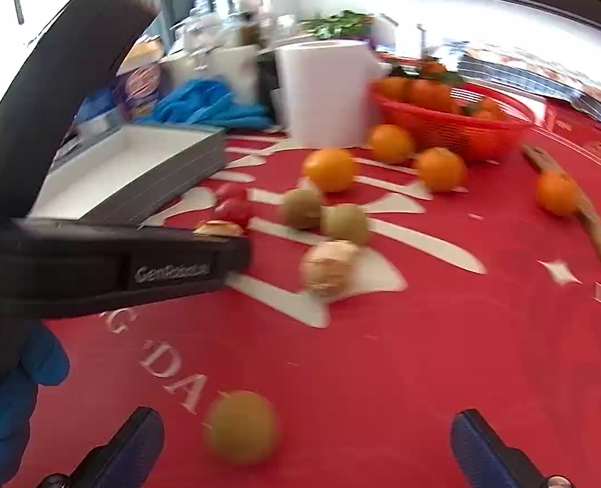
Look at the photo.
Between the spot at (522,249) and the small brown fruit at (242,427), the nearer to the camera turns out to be the small brown fruit at (242,427).
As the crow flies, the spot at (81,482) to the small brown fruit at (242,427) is 6 cm.
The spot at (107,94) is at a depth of 37 cm.
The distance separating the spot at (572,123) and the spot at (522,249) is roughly 125 cm.
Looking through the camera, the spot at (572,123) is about 95 cm away.
